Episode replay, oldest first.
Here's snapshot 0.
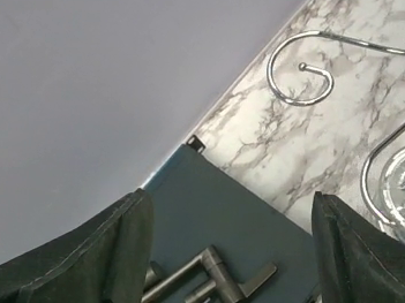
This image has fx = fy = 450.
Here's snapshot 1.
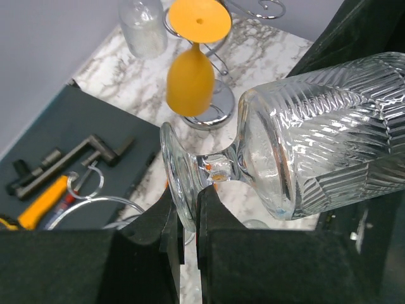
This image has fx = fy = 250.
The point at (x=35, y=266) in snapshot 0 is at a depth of 3.5 inches.
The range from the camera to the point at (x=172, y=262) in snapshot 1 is 2.7 inches.
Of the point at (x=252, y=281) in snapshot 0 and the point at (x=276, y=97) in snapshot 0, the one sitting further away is the point at (x=276, y=97) in snapshot 0.
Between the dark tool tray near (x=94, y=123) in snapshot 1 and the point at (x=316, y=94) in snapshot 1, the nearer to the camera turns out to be the point at (x=316, y=94) in snapshot 1.
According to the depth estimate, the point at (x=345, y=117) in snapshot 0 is 25.4 inches from the camera.
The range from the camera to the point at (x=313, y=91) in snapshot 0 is 27.1 inches.
